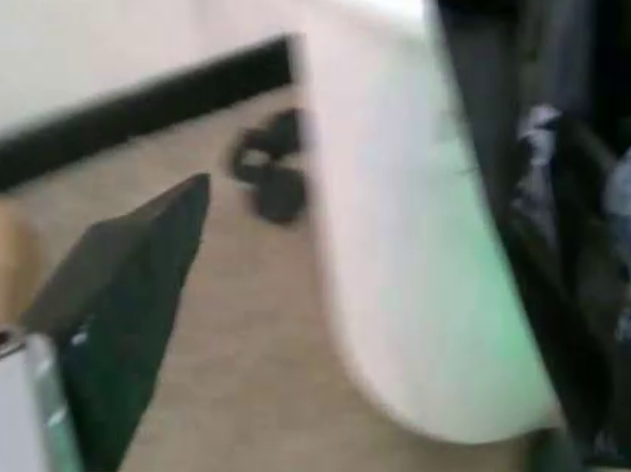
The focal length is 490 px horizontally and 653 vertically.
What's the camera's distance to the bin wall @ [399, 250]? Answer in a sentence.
Along the camera's viewing axis, the bin wall @ [399, 250] is 23.8 cm out.
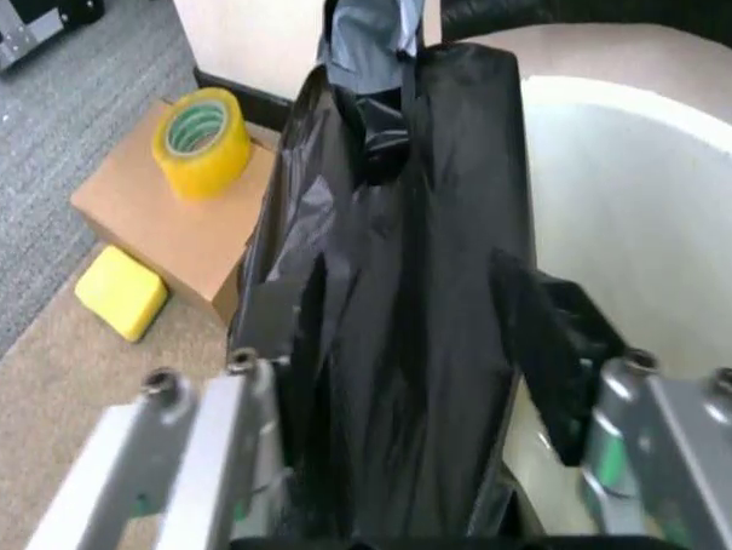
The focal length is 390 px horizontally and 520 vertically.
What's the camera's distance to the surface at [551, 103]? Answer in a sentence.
Along the camera's viewing axis, the surface at [551, 103] is 20.3 cm out.
